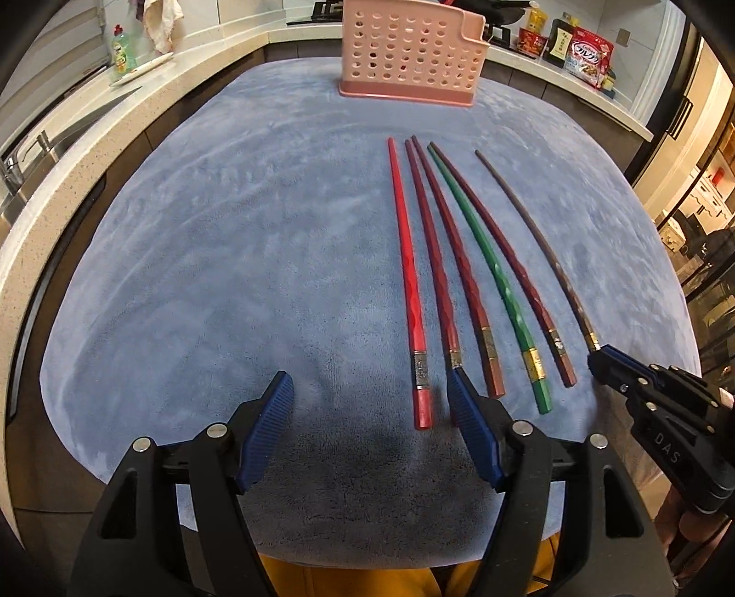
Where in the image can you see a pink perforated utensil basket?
(410, 50)

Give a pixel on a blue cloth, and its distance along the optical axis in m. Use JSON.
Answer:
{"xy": [229, 256], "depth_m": 0.164}

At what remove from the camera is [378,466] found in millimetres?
116

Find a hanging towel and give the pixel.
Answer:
(161, 23)

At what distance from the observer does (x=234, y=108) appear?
0.903ft

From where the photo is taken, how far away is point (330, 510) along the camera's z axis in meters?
0.103

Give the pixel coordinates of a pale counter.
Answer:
[75,165]

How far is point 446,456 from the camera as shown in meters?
0.120

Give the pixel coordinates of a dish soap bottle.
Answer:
(122,47)

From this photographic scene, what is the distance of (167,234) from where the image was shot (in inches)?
6.67

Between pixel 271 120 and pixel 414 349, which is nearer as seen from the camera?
pixel 414 349

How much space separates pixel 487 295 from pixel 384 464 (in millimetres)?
115

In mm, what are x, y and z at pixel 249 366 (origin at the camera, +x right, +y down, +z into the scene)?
(-61, 35, 134)

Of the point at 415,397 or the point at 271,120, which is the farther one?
the point at 271,120

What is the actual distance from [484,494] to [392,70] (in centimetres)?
40.9

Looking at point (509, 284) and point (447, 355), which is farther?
point (509, 284)

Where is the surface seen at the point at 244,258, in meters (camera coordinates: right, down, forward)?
(-0.077, -0.025, 0.164)

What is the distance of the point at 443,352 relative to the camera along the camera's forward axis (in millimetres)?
146

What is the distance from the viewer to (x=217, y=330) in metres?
0.141

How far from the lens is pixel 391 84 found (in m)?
0.280

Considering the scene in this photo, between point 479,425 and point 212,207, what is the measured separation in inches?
8.51

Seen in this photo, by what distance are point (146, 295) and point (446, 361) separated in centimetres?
19.2
